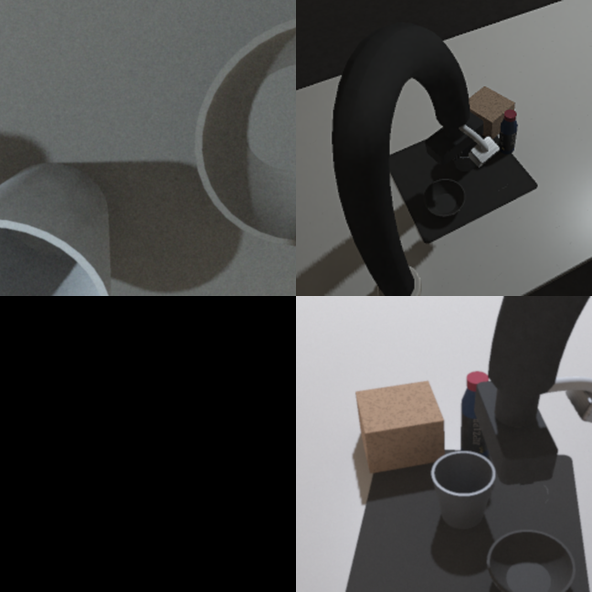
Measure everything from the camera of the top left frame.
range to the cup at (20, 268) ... 0.225 m
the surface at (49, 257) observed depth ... 0.237 m
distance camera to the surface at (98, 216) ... 0.197 m
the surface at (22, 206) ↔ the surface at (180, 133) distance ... 0.086 m
